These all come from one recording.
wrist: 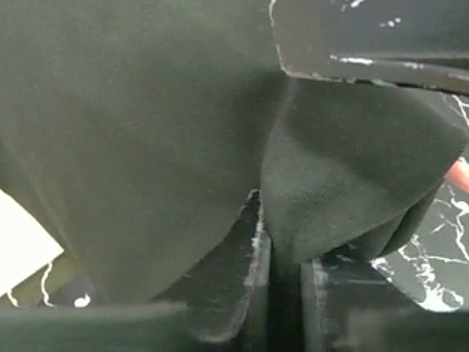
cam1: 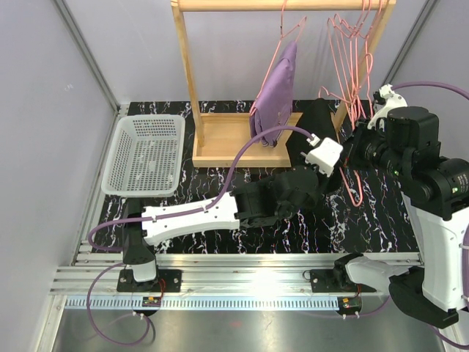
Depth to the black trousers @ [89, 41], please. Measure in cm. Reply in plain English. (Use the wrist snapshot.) The black trousers @ [89, 41] sits about 17.8 cm away.
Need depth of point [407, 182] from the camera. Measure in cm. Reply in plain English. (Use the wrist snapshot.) Looks like 11.8 cm.
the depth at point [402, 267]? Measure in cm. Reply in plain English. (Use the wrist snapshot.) I'd estimate 48.9 cm.
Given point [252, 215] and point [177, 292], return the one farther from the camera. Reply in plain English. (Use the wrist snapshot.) Point [252, 215], it's more distant.
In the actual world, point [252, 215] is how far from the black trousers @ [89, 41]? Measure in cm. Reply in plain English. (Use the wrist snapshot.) Just about 8.4 cm.
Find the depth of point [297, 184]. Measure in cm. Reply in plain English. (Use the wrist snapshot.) I'd estimate 12.3 cm.
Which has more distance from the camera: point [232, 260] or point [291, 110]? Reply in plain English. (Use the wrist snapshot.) Point [291, 110] is further.
